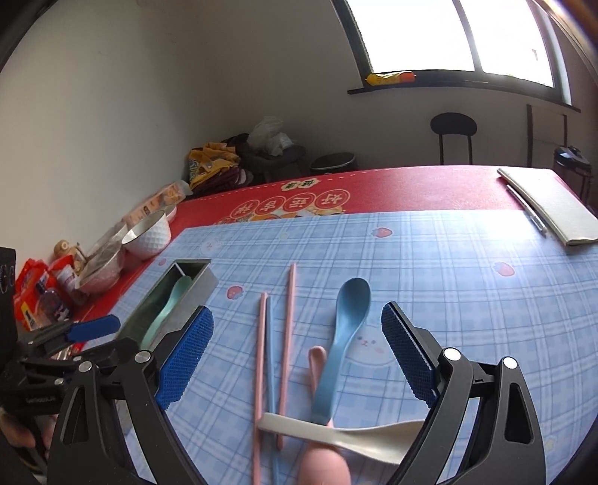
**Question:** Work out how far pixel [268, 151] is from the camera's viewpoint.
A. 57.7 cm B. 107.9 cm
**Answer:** B.

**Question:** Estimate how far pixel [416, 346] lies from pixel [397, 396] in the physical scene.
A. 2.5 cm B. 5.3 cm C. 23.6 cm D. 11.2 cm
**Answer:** D.

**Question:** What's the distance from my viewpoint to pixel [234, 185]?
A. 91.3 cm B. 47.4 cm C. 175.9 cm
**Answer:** A.

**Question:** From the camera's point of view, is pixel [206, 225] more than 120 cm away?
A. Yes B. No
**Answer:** B.

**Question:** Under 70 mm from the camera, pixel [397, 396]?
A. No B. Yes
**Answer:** A.

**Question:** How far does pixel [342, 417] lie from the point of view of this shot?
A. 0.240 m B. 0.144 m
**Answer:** B.

